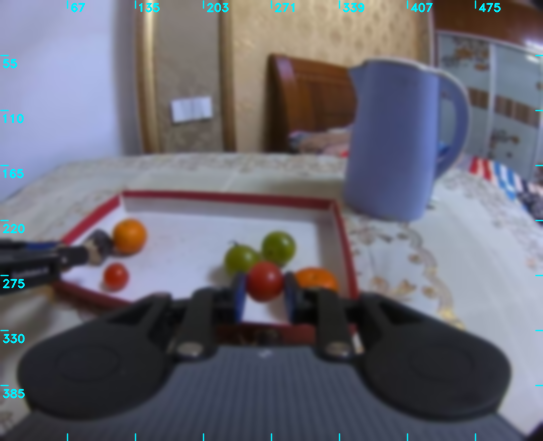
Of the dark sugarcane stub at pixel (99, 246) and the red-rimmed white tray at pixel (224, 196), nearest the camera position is the dark sugarcane stub.
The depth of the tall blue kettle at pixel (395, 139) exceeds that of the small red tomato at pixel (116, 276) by 0.089 meters.
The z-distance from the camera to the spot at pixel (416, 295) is 0.207 meters.
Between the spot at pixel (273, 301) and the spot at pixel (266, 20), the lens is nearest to the spot at pixel (273, 301).
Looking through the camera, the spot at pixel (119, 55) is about 0.729 meters away.
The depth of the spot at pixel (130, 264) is 0.254 meters.
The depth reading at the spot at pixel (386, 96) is 0.285 meters.
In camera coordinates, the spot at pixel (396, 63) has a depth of 0.255 meters.
